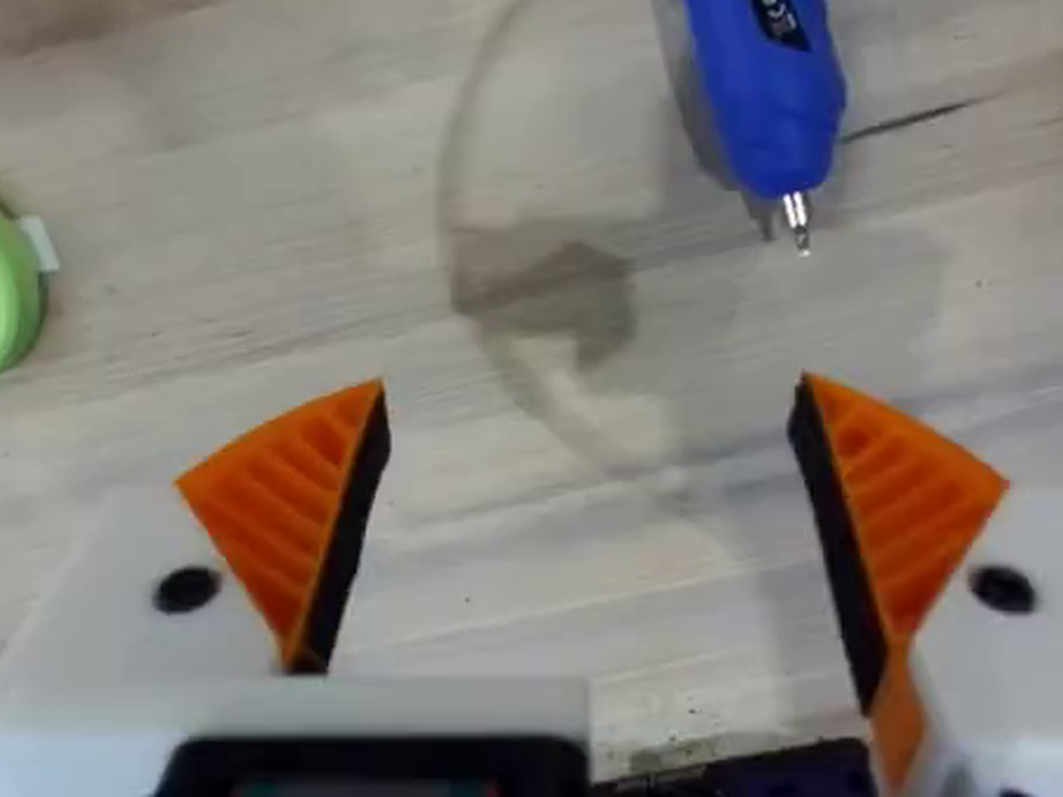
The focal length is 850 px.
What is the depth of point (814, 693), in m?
0.403
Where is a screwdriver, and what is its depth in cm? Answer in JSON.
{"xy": [756, 3], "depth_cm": 27.8}
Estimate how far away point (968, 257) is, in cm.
34.4
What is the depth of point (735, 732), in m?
0.410
